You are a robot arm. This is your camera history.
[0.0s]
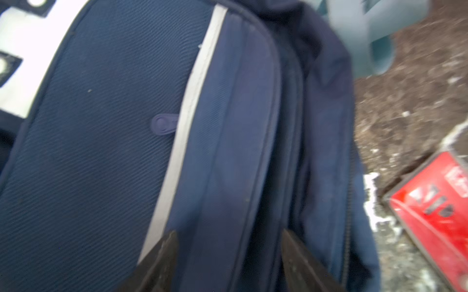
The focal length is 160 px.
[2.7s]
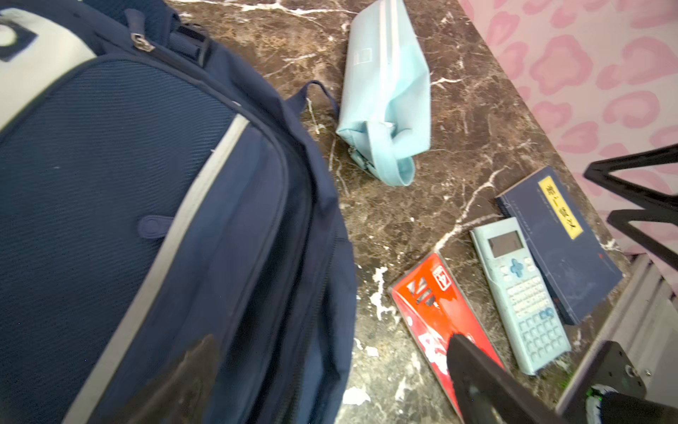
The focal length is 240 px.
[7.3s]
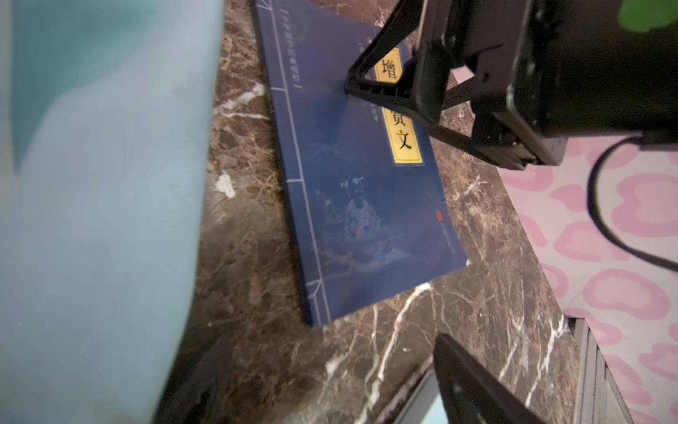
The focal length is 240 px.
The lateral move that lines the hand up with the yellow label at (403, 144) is 58 mm right.
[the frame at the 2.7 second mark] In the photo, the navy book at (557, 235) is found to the right of the gripper.
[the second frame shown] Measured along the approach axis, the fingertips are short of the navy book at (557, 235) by 231 mm.
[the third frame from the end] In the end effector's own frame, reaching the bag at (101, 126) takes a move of 80 mm left, 51 mm up and 38 mm forward.
